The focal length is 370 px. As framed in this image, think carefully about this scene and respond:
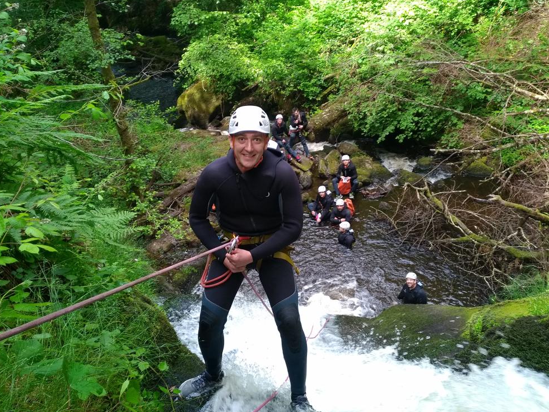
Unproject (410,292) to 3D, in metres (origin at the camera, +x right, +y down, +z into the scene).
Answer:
(2.49, 1.58, 6.91)

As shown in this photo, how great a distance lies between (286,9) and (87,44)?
42.5 feet

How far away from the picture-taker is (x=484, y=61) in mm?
10666

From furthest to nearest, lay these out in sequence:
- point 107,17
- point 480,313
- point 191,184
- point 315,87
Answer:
1. point 107,17
2. point 315,87
3. point 191,184
4. point 480,313

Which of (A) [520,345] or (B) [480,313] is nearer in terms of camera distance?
(A) [520,345]

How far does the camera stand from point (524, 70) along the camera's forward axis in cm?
1026

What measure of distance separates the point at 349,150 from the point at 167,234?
728 cm

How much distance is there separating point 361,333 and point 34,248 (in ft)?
13.0

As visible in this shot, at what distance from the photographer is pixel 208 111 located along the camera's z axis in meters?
16.7

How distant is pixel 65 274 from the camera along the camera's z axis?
285 centimetres

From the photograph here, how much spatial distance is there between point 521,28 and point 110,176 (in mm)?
11958

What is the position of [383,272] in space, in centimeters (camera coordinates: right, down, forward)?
(241, 146, 832)

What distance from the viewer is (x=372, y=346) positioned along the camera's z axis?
435cm

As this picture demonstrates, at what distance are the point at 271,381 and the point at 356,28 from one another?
14.0m

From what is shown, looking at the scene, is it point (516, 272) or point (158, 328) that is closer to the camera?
point (158, 328)

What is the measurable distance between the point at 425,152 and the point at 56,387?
12743mm

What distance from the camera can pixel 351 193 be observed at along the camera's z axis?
11.4 m

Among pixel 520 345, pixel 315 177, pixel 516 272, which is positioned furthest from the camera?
pixel 315 177

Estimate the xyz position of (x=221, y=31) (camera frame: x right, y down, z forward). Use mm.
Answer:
(-2367, -7811, 16663)

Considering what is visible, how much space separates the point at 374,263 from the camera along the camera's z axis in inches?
340

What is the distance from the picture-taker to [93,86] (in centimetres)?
307

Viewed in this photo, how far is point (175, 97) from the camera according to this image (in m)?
19.1
